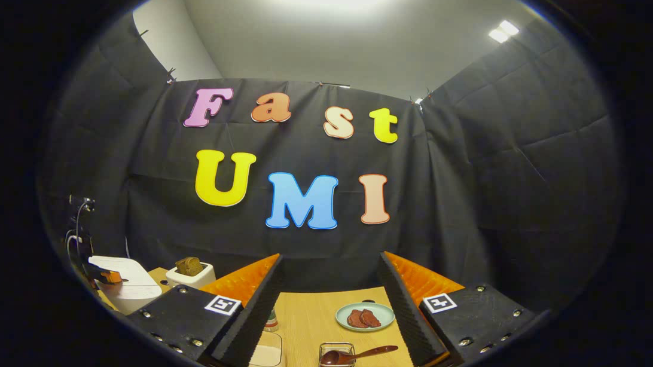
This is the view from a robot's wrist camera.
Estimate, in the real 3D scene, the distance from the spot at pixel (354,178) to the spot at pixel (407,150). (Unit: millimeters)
403 millimeters
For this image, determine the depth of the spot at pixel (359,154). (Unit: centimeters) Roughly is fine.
104 centimeters
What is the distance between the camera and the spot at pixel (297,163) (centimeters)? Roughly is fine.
97 centimeters
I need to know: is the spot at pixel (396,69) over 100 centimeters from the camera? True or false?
True
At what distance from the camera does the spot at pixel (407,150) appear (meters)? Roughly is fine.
1.08 meters
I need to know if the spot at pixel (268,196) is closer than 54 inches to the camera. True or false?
True
